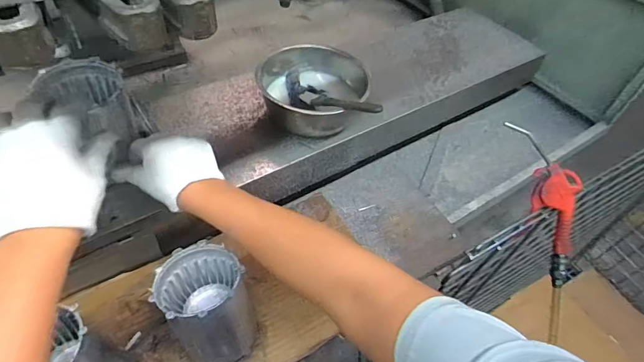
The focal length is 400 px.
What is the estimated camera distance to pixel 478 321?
31.0 centimetres

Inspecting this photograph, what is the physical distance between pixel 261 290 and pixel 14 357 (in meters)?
0.293

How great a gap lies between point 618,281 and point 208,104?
5.517 ft

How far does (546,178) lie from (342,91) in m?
0.355

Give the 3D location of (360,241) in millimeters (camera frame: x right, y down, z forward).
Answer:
(61, 95, 620)

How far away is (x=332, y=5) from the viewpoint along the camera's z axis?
1.278 m

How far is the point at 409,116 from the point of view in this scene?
74.0 cm

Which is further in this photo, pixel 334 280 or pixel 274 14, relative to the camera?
pixel 274 14

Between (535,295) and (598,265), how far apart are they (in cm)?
58.5

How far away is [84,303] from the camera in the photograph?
0.504m

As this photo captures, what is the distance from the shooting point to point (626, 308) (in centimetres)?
141.5

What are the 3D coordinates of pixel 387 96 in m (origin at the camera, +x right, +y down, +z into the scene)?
(0.126, -0.163, 0.763)

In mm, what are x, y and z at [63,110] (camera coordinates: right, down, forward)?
(-225, -62, 346)

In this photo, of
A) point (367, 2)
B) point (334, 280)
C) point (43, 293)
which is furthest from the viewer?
point (367, 2)

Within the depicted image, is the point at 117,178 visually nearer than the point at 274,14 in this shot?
Yes

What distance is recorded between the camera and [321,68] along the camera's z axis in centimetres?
72.0

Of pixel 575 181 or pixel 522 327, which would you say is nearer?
pixel 575 181

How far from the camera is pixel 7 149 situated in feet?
1.053

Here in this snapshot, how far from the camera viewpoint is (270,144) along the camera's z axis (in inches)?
26.20

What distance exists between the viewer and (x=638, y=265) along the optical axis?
1.489 m

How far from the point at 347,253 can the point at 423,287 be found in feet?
0.250

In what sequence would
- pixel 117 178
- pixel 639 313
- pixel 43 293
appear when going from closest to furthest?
pixel 43 293, pixel 117 178, pixel 639 313

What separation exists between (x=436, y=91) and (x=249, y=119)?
0.393 m
